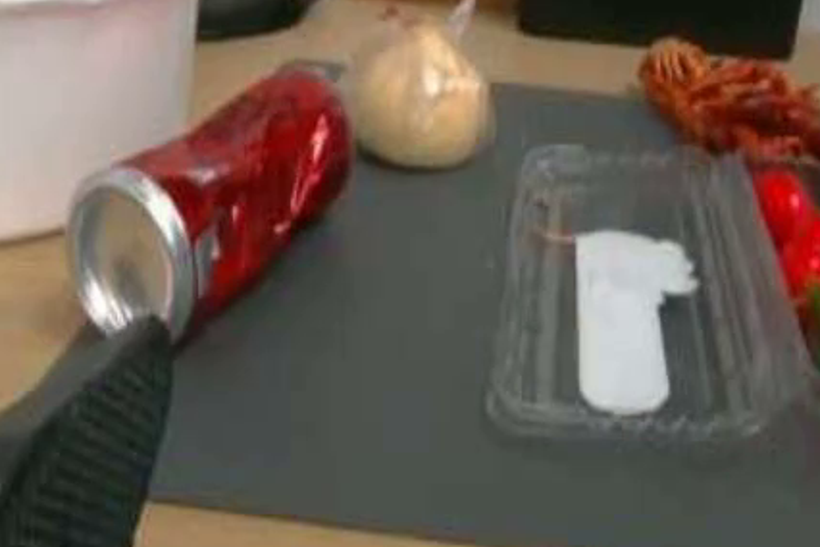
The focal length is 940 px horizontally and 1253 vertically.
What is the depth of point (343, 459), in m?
0.320
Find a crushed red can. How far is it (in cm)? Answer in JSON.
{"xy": [178, 228], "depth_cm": 33.8}
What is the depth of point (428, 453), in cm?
32.5
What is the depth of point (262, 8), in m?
0.714
